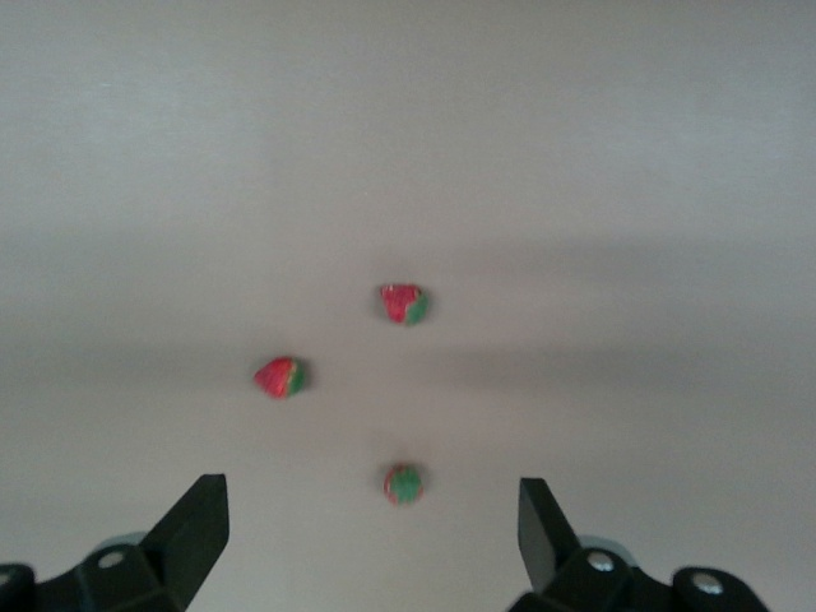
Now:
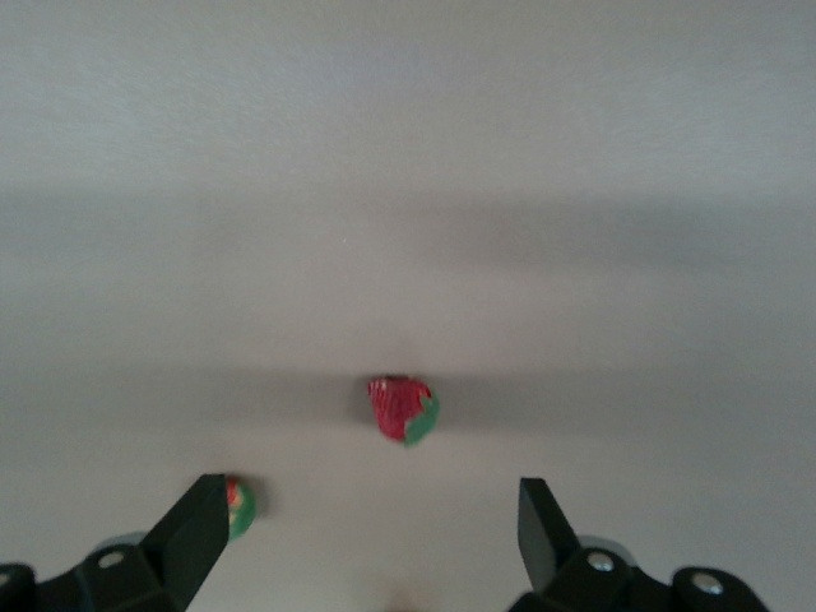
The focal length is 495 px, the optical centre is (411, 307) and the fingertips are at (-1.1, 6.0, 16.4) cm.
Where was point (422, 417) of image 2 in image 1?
[416, 304]
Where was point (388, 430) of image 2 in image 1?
[394, 312]
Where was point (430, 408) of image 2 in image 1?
[421, 300]
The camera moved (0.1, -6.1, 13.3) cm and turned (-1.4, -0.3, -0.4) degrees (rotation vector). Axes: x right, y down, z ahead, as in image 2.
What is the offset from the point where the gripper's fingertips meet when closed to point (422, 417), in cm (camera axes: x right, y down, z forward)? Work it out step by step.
Same point in image 1: (416, 304)
Lens distortion: small
Without the rotation = (416, 304) rotated by (1.4, 0.3, 0.4) degrees = (419, 292)
Shift in y = 292 − 417 = -125 px
Pixels from centre = 292 − 307 = -15 px
Depth = (focal length × move down − pixels from centre × move ahead) ÷ shift = (495 × (-6.1) − (-15) × 13.3) ÷ (-125) = (-3019.5 − (-199.5)) ÷ (-125) = -2820 ÷ (-125) = 22.6 cm
Right of the camera = (x − centre x) × depth ÷ focal length = (422 − 411) × 22.6 ÷ 495 = 0.5 cm
Down from the camera = (y − centre y) × depth ÷ focal length = (417 − 307) × 22.6 ÷ 495 = 5.0 cm
Offset = (right, down, depth) − fingertips = (0.5, 5.0, 22.6) − (-1.1, 6.0, 16.4) = (1.6, -1.0, 6.2) cm
Between the fingers? no
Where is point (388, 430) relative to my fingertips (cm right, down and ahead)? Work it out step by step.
Same point in image 1: (394, 312)
Lens distortion: small
Without the rotation = (394, 312) rotated by (1.4, 0.3, 0.4) degrees = (397, 300)
Shift in y = 300 − 430 = -130 px
Pixels from centre = 300 − 307 = -7 px
Depth = (focal length × move down − pixels from centre × move ahead) ÷ shift = (495 × (-6.1) − (-7) × 13.3) ÷ (-130) = (-3019.5 − (-93.1)) ÷ (-130) = -2926.4 ÷ (-130) = 22.5 cm
Right of the camera = (x − centre x) × depth ÷ focal length = (388 − 411) × 22.5 ÷ 495 = -1.0 cm
Down from the camera = (y − centre y) × depth ÷ focal length = (430 − 307) × 22.5 ÷ 495 = 5.6 cm
Offset = (right, down, depth) − fingertips = (-1.0, 5.6, 22.5) − (-1.1, 6.0, 16.4) = (0.1, -0.4, 6.1) cm
Between the fingers? no
